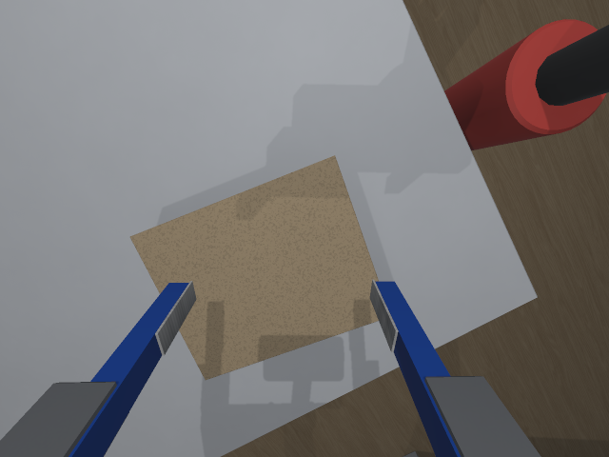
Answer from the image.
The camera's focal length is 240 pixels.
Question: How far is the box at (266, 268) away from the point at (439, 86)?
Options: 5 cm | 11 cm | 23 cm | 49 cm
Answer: 23 cm

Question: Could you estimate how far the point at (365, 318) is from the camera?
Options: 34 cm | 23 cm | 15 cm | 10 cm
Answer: 23 cm

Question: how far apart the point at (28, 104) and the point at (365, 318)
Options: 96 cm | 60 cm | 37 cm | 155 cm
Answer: 37 cm

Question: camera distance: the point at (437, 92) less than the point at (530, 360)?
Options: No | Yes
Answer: Yes

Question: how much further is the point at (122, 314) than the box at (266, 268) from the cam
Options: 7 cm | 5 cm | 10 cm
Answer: 5 cm

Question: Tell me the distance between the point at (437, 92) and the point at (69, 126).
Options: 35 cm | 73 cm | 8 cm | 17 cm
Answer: 35 cm

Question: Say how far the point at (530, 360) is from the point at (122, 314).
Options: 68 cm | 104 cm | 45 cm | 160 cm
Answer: 160 cm

